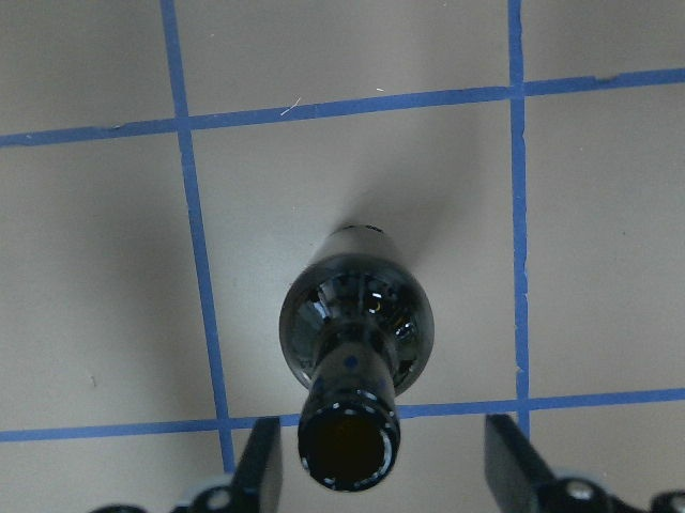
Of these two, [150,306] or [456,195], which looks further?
[150,306]

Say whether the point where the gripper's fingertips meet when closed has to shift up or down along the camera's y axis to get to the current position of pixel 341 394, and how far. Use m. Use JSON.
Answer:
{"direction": "up", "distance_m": 0.019}

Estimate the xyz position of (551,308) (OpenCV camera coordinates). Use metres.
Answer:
(0.154, 0.042, 0.376)

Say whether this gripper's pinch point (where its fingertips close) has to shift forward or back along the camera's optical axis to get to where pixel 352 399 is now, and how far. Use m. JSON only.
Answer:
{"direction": "back", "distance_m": 0.019}

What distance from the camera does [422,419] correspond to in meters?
0.397

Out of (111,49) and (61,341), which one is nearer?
(111,49)

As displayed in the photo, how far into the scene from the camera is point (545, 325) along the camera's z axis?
0.378 meters

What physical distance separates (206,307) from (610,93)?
0.336 meters

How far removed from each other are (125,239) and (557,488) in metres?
0.352

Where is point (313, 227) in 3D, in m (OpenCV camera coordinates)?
(-0.027, -0.020, 0.372)

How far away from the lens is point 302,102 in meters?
0.356

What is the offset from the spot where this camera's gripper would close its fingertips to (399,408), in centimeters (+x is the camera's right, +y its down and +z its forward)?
(3.0, 6.5, 23.6)

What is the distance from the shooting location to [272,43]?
1.145 feet

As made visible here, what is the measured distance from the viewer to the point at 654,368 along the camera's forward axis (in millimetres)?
381

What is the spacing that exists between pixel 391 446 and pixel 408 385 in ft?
0.278

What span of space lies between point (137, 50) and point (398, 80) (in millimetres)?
188

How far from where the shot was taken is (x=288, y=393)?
39.7cm

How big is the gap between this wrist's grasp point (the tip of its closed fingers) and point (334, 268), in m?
0.086

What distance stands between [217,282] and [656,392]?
0.353 meters

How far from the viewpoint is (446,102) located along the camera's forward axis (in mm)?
352

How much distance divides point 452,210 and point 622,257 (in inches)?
5.18

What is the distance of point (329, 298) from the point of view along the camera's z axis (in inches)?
8.39

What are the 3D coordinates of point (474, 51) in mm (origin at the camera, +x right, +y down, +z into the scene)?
(88, -141, 345)

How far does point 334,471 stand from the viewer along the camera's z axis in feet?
0.461
